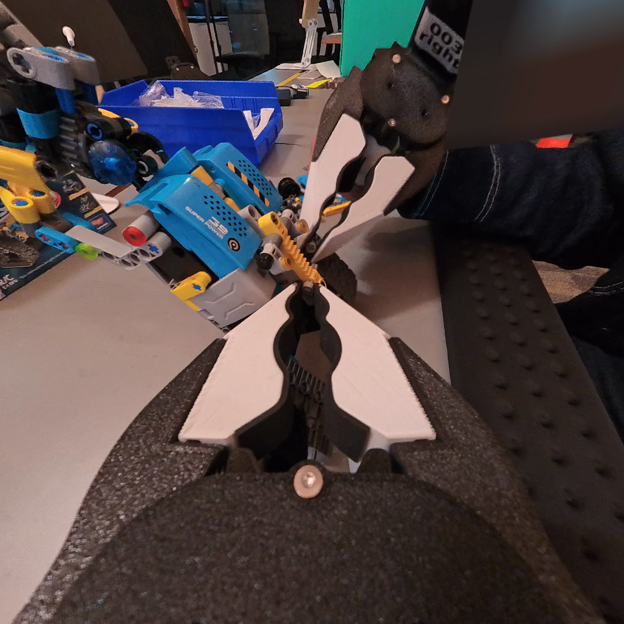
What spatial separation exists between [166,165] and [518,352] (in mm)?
264

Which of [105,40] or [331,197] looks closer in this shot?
[331,197]

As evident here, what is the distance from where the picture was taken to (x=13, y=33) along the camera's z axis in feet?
0.292

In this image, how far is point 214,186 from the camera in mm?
123

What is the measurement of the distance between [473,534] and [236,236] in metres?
0.118

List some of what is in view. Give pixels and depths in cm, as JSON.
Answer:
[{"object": "black dotted mat", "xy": [523, 371], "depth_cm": 19.7}, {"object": "blue bin", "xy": [202, 118], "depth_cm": 40.2}]

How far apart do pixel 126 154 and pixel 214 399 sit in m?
0.107

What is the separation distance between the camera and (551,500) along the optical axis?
0.478 ft

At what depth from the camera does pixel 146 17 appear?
106.7cm

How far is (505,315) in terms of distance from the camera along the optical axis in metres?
0.232

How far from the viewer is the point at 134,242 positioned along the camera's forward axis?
0.106 meters

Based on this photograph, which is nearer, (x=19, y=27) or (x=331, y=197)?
(x=19, y=27)

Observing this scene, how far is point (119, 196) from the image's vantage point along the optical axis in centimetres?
42.9

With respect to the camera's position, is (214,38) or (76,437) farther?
(214,38)

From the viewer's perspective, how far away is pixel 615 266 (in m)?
0.255

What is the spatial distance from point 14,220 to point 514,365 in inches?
19.60

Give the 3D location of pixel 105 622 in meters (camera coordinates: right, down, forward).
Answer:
(-0.029, 0.043, 0.036)

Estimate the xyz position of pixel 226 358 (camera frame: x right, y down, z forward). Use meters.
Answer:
(-0.028, 0.015, 0.086)
